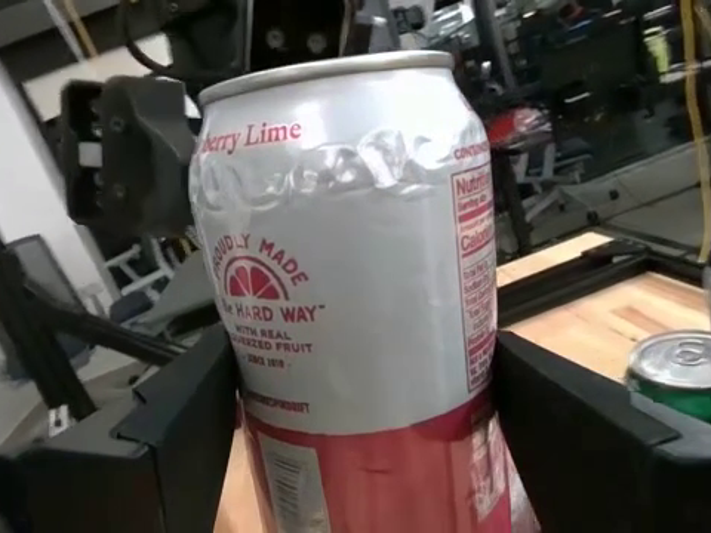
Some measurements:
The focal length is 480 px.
The depth offset of pixel (37, 148) relative to pixel (142, 172) is 109.5 inches.
Of the two, pixel (163, 468) and pixel (575, 157), the farther is pixel (575, 157).
From pixel (163, 468) to pixel (37, 148) it is 142.3 inches.
Pixel (582, 391) and pixel (575, 157) sit about 146.1 inches from each other.
The estimated depth of pixel (267, 332) from the camera is 3.2 inches.
By my estimate, pixel (359, 323) is 3.0 inches from the camera.
The depth of pixel (582, 391) is 3.0 inches.
A straight line from pixel (267, 332) to pixel (359, 323) would be 0.6 inches long.
